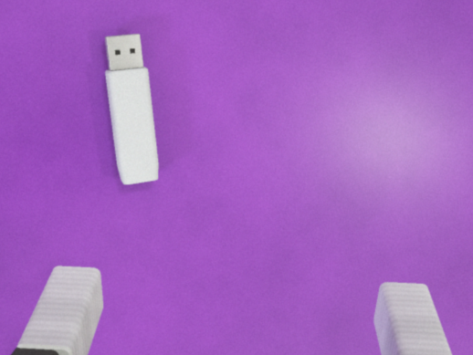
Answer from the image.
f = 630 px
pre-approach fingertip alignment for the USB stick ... Left 42 mm, up 4 mm
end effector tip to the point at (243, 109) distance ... 122 mm
